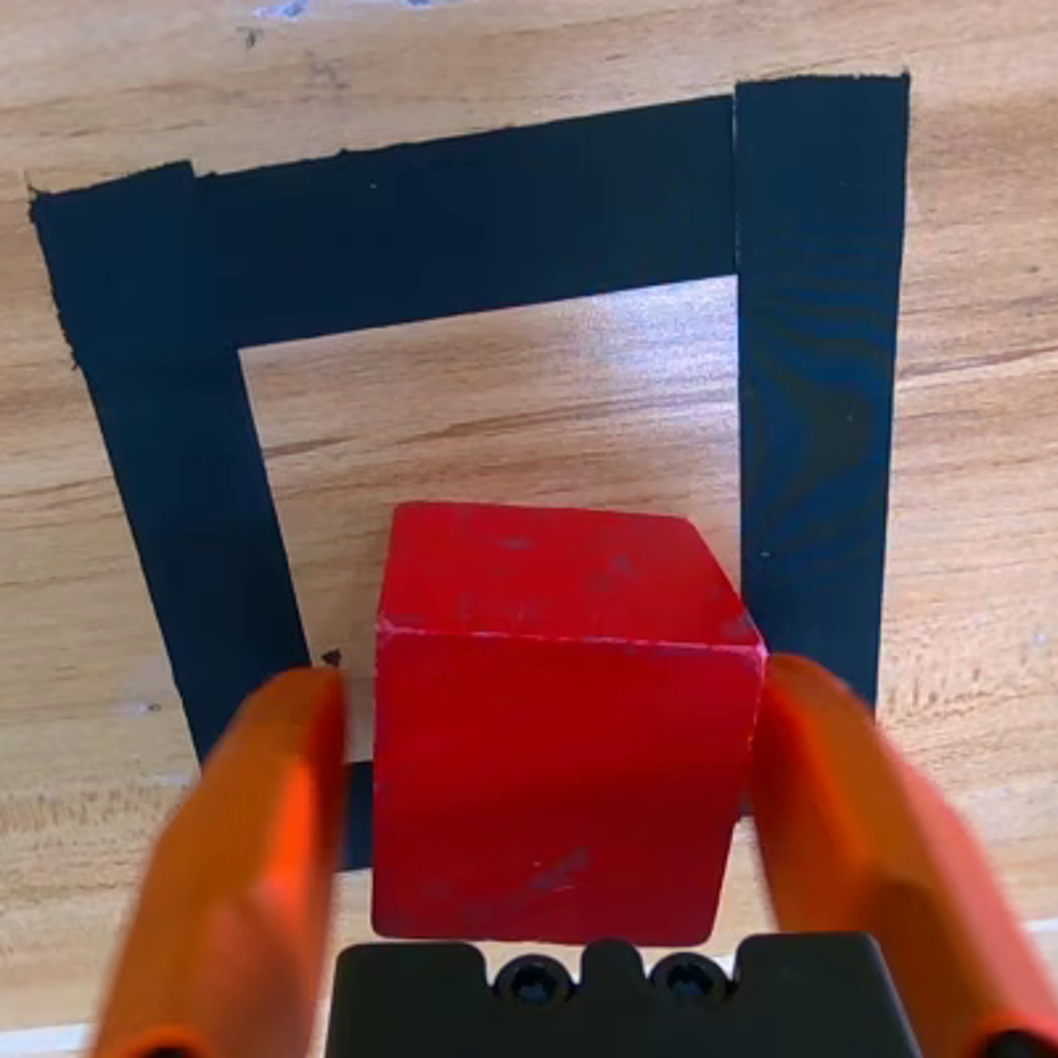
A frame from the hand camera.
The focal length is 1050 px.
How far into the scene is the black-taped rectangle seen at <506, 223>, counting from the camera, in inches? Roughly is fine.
about 5 in

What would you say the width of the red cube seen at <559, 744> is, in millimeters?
about 39 mm

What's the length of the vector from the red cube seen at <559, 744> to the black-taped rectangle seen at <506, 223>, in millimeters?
about 62 mm

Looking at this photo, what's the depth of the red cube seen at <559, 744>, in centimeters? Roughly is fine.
about 11 cm

